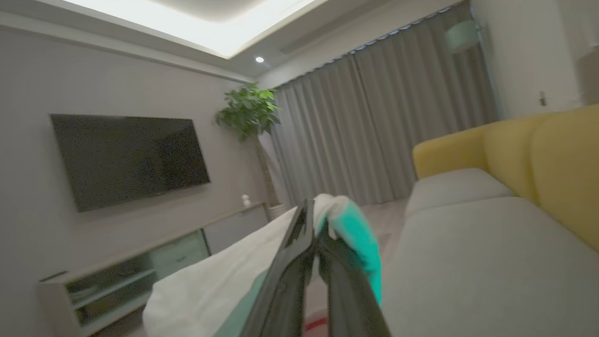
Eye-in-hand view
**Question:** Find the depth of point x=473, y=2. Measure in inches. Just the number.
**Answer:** 107.5

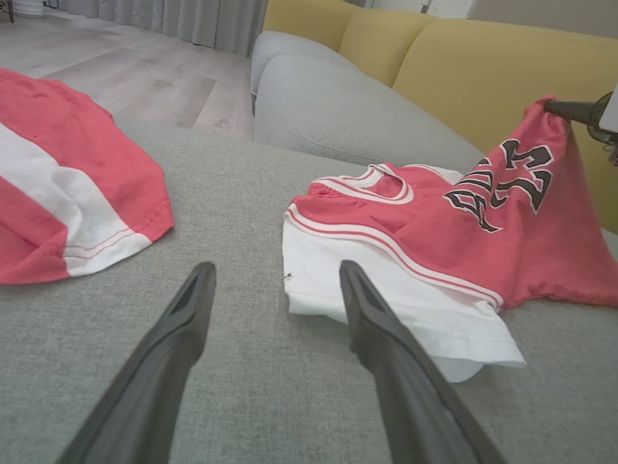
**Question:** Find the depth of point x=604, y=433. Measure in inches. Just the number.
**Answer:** 7.0

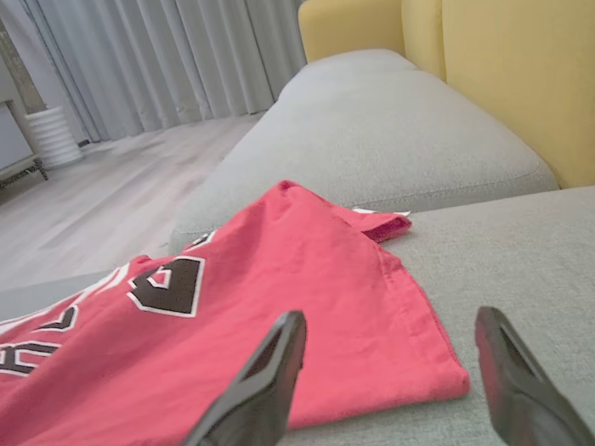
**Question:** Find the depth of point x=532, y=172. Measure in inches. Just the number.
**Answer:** 20.5

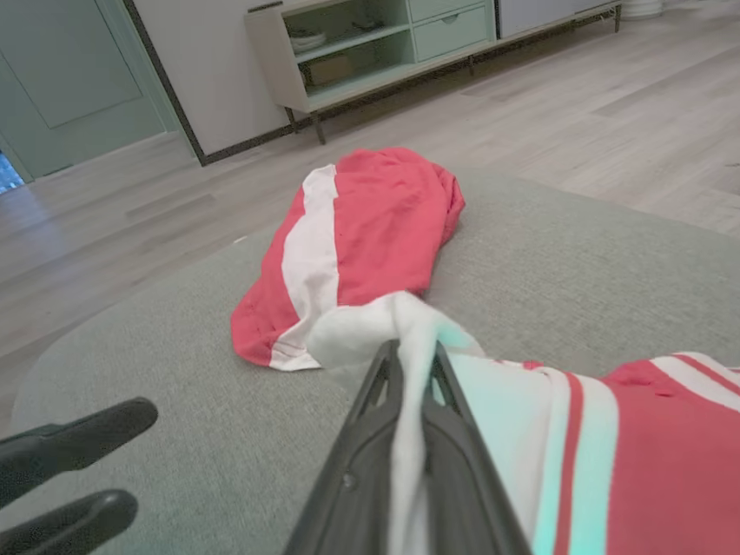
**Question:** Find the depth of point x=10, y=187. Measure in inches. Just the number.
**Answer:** 112.0

